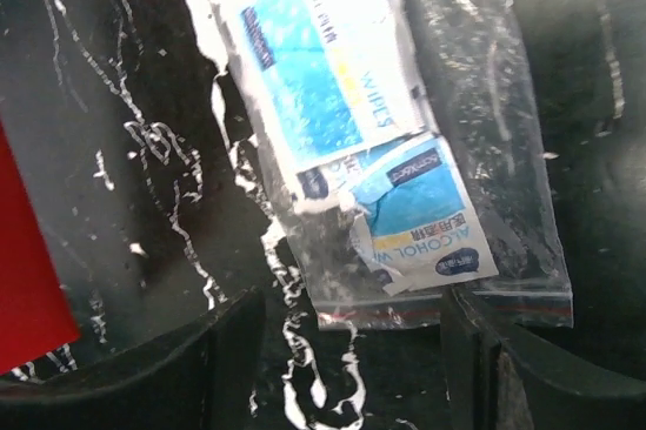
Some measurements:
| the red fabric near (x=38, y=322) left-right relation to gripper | left |
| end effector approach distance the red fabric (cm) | 1 |
